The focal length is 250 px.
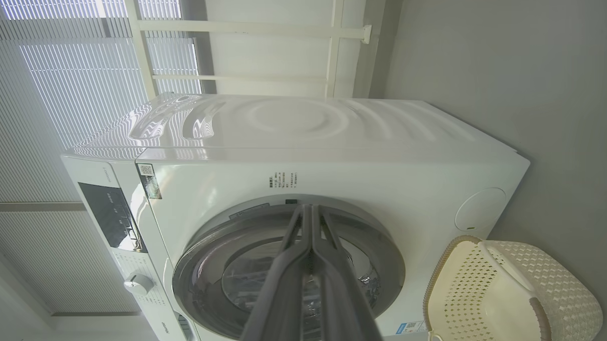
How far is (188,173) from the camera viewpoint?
1.284ft

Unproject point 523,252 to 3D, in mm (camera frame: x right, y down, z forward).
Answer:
(382, 143, 406)

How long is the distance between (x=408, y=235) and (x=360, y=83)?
3.142 ft

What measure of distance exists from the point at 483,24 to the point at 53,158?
7.231ft

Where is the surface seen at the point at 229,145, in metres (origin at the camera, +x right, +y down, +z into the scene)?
(-0.133, -0.044, 0.440)

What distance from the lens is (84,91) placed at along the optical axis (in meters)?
1.359

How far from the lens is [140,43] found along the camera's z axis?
107.5 centimetres

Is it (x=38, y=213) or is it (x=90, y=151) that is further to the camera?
(x=38, y=213)

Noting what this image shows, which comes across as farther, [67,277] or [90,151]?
[67,277]

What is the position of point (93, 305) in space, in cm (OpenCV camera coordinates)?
(-181.2, 115.5, 195.6)

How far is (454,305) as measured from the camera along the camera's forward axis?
1.850ft

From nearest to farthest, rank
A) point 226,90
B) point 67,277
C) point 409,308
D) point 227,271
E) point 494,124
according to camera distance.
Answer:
point 227,271
point 494,124
point 409,308
point 226,90
point 67,277

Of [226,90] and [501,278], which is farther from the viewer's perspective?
[226,90]

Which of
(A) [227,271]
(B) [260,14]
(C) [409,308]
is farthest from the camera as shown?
(B) [260,14]

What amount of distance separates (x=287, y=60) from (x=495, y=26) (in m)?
0.929

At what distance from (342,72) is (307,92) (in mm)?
207

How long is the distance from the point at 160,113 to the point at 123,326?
2320 mm

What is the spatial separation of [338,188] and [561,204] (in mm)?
394

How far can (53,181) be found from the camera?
1.556 metres

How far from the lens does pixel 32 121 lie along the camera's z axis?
1388mm

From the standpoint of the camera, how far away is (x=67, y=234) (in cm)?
164.0

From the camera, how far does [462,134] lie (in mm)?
560

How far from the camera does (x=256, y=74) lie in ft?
4.361
